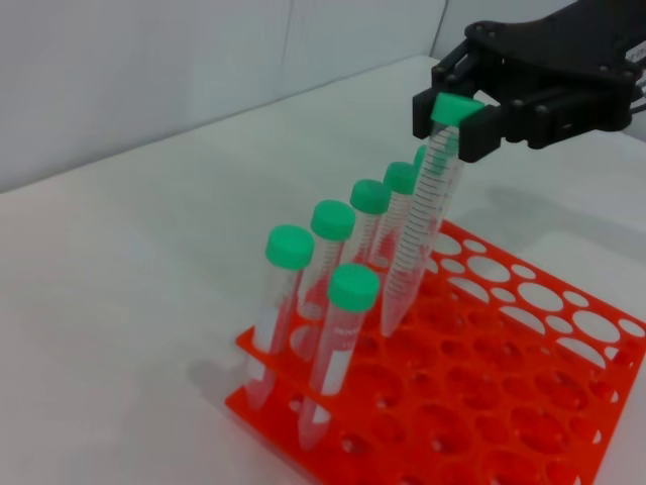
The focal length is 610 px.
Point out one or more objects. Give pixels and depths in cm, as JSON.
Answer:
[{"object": "rack", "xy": [485, 414], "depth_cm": 29.5}, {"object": "tube", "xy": [416, 237], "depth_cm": 31.4}]

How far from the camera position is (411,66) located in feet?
2.922

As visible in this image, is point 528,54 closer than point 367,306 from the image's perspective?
No

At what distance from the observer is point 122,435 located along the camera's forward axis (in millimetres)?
298

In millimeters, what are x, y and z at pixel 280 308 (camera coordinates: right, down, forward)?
(-16, 29, 281)

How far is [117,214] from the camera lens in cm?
44.7

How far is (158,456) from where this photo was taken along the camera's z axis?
0.960ft

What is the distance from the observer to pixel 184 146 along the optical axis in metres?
0.552

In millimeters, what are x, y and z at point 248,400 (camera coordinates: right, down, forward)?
(-34, 79, 314)

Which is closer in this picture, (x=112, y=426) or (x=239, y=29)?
(x=112, y=426)

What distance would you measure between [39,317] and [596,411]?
0.305m

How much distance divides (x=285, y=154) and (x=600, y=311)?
306 mm

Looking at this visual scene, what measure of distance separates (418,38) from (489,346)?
64.8 cm

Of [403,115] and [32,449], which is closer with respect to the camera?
[32,449]

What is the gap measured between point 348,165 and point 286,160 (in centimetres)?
6.2

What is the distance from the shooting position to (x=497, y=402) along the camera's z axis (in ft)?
1.005

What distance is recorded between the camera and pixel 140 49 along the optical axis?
1.606ft

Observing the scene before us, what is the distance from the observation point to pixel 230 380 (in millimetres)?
340
